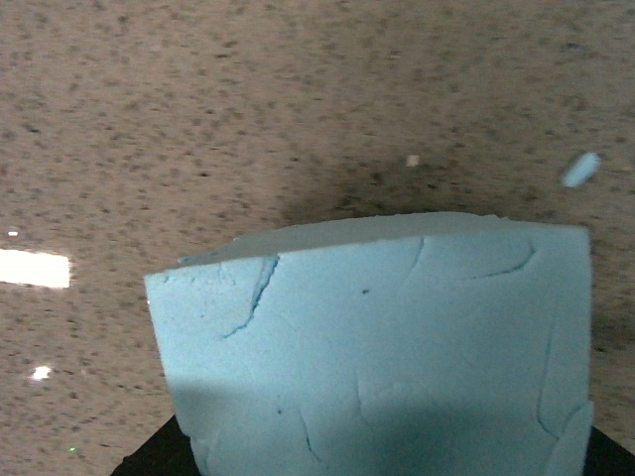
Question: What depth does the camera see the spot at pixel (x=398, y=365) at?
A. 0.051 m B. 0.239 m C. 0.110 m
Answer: A

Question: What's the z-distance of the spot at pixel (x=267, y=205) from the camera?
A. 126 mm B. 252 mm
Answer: A

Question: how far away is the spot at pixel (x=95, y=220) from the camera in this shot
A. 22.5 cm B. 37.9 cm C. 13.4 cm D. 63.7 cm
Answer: C

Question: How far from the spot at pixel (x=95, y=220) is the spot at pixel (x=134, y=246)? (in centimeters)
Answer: 1.6 cm

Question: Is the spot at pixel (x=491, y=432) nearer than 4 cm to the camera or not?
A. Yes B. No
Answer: B

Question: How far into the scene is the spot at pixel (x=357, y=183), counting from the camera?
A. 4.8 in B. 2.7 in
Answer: A

